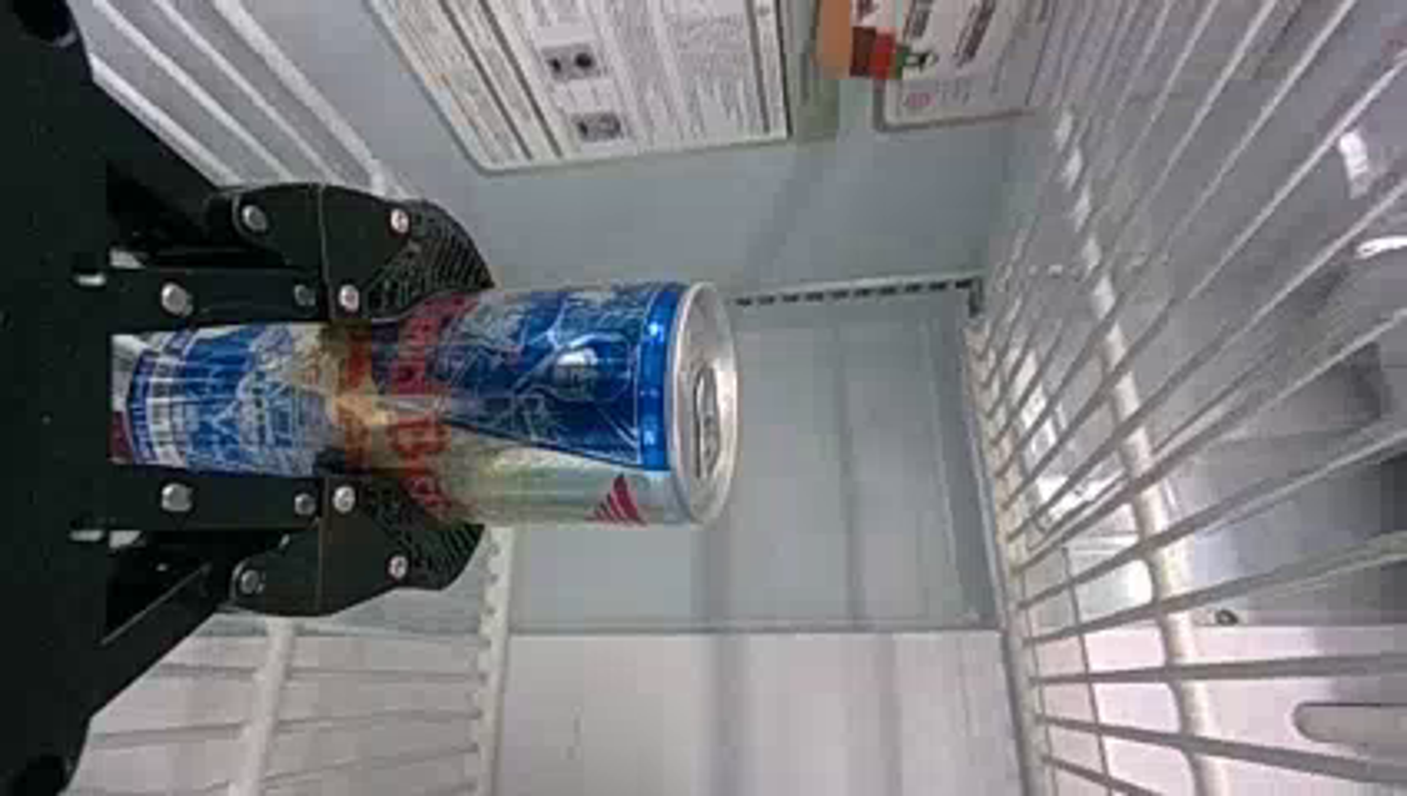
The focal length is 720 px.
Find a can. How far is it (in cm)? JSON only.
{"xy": [539, 402], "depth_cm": 14.2}
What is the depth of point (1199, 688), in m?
0.188
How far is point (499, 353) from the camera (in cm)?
14.8
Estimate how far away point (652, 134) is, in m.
0.311
